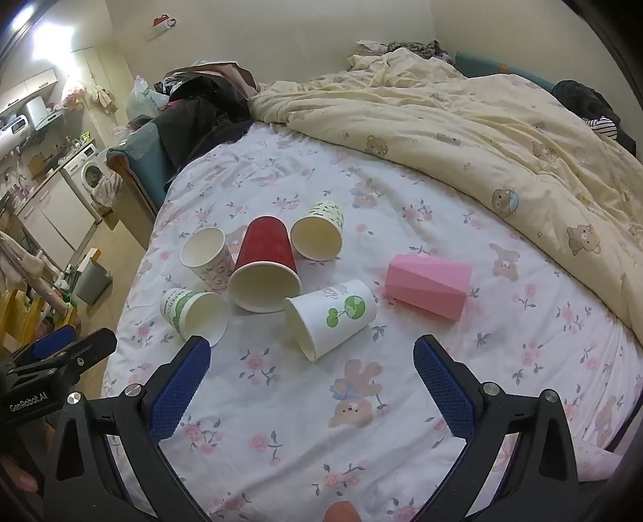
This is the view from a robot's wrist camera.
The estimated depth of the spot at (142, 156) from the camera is 0.474 m.
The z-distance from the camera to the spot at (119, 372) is 0.258 m.
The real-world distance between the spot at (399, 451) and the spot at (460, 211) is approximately 0.347 m.
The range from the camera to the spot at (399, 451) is 0.170 m.
